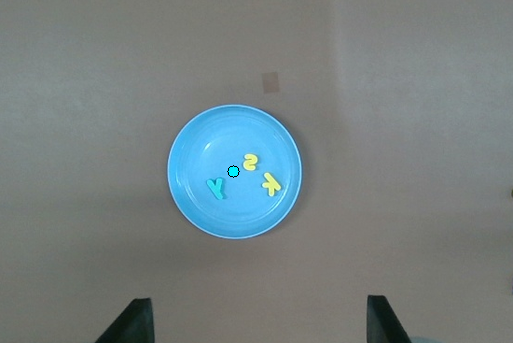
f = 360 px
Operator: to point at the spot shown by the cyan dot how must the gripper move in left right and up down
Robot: 3 inches left, 1 inch up.
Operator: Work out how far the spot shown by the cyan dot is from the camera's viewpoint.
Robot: 22 inches.
